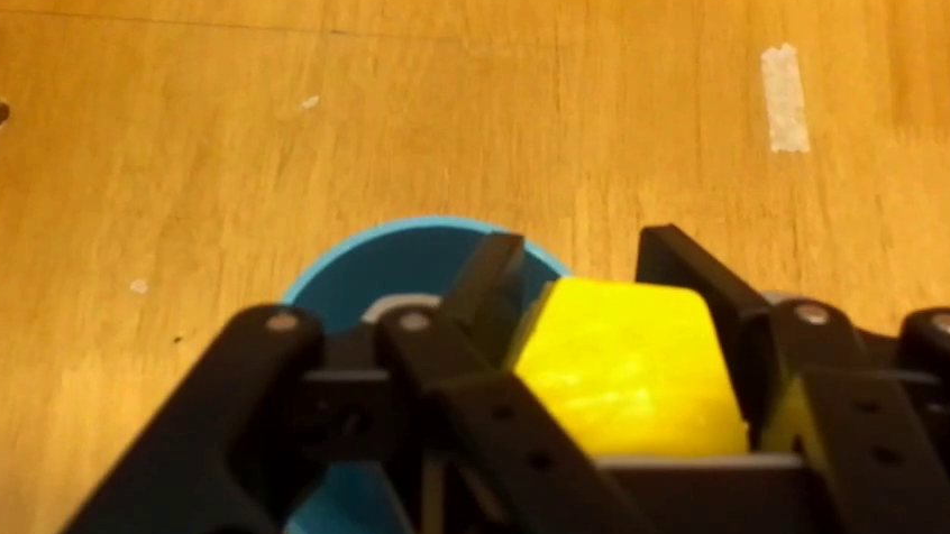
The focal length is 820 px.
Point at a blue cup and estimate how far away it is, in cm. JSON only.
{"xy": [407, 257], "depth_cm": 18.9}
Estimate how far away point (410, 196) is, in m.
0.27
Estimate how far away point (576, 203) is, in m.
0.27
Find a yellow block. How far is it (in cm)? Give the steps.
Location: (621, 367)
Endpoints: (517, 366), (725, 369)
Span in the image = √((725 − 517)² + (369 − 366)²) = 208 px
Physical span ≈ 3.3 cm
Depth = focal length × physical span / span in the image = 820 × 3.3 / 208 = 13.0 cm
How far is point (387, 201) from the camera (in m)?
0.27
